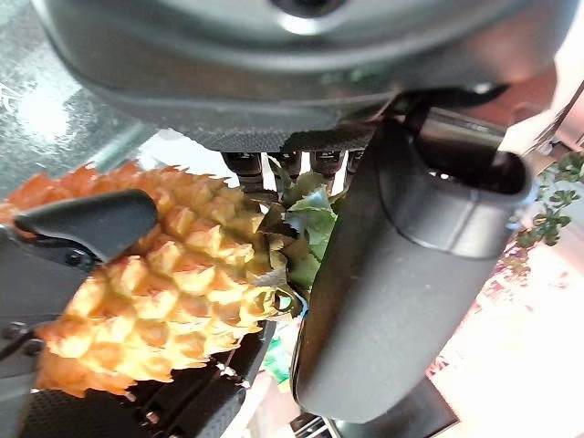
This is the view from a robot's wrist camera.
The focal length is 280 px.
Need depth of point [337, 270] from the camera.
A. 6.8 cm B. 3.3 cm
A
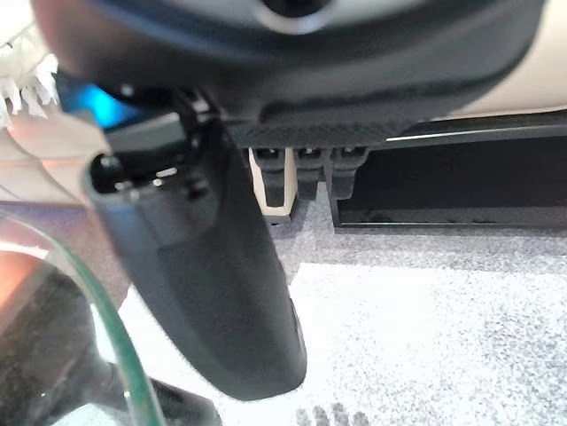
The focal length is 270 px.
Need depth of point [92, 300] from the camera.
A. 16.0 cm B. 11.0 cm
B
